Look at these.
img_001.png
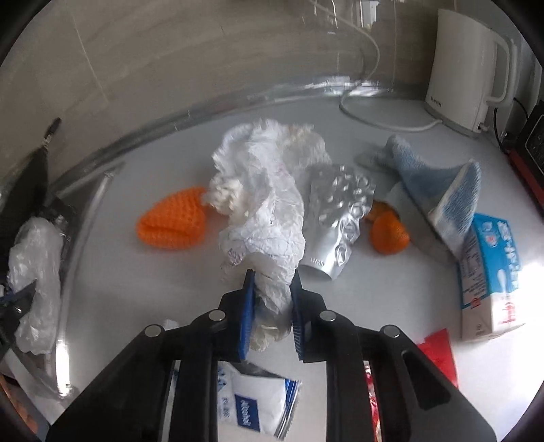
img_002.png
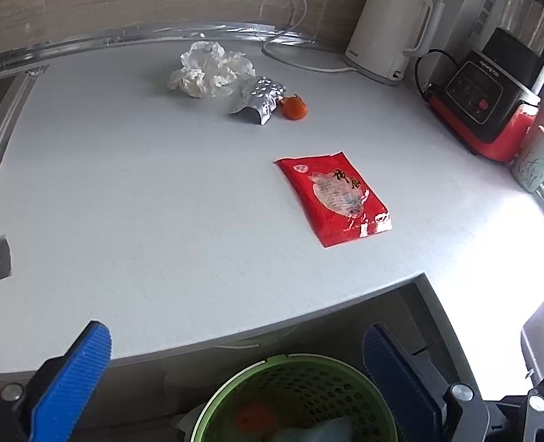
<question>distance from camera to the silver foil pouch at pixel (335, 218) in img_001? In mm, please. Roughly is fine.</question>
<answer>160</answer>
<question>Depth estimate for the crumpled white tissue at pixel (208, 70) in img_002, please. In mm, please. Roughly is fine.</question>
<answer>389</answer>
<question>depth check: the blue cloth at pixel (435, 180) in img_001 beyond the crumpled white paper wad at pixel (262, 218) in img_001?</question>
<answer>Yes.</answer>
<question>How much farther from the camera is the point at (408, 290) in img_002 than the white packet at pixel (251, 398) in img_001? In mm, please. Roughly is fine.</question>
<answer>214</answer>
